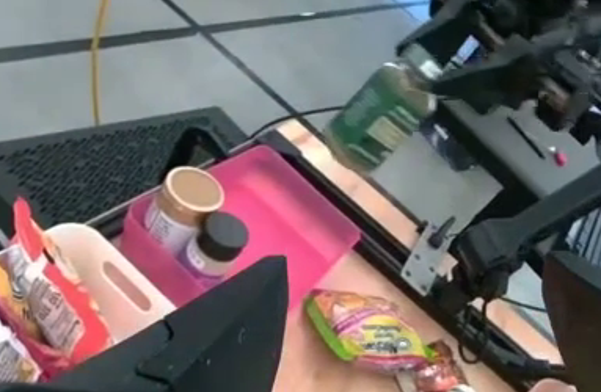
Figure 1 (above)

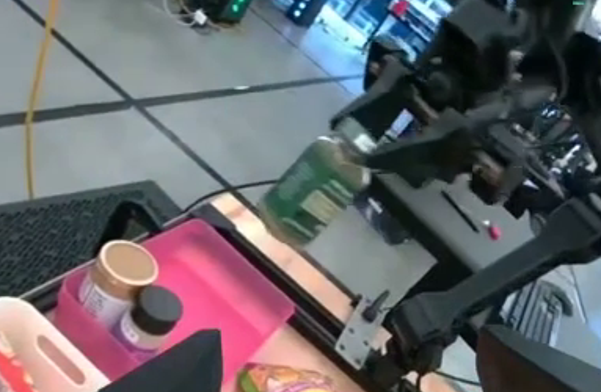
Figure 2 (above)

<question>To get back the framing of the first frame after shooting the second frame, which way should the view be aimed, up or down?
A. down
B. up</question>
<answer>A</answer>
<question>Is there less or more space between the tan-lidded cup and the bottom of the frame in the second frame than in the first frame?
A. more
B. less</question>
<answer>B</answer>
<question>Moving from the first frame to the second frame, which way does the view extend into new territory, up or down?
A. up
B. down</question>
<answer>A</answer>
